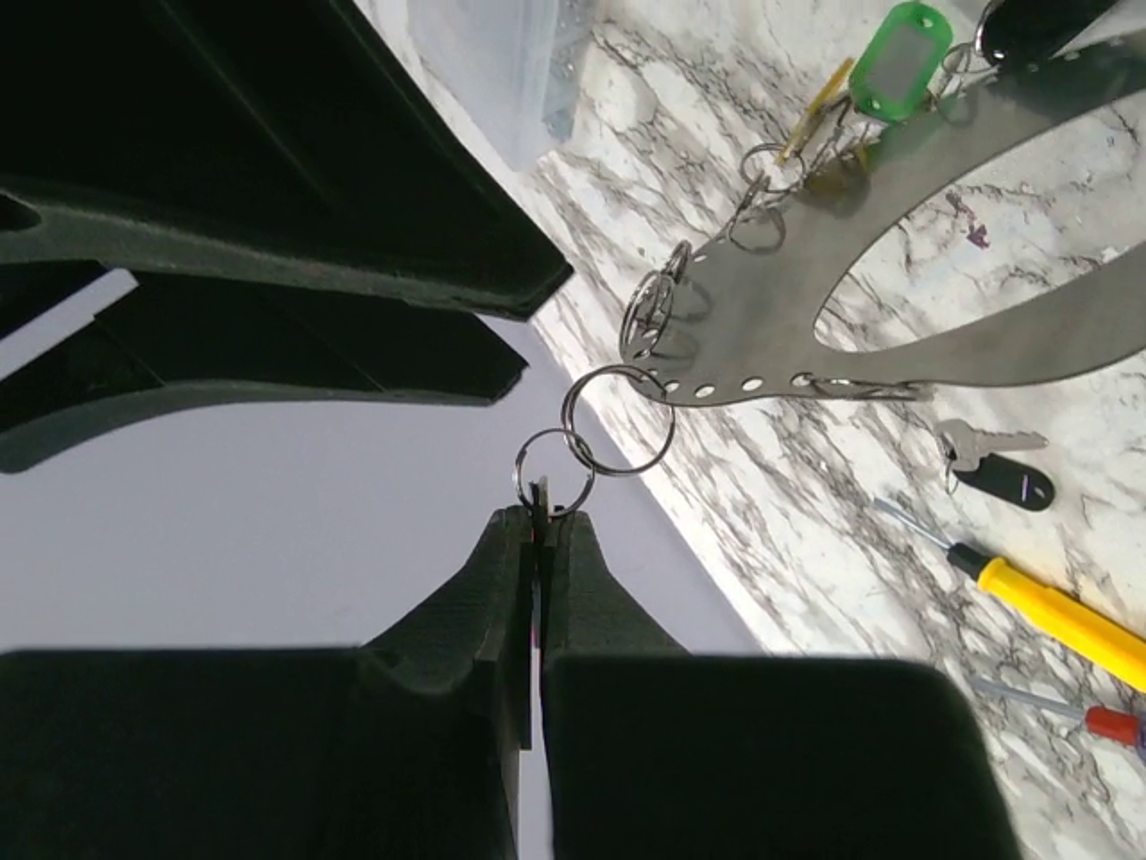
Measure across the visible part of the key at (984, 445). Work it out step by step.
Physical size ≈ 4.3 cm
Edges: (948, 445), (1046, 445)
Apparent size = 1046 - 948 = 98 px
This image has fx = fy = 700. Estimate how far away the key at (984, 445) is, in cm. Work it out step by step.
Distance from the camera = focal length × physical size / apparent size = 700 × 4.3 / 98 = 30.7 cm
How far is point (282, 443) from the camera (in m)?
0.702
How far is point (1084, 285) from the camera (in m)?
0.240
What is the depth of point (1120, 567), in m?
0.293
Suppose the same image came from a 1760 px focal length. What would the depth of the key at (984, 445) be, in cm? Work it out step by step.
Distance from the camera = focal length × physical size / apparent size = 1760 × 4.3 / 98 = 77.2 cm
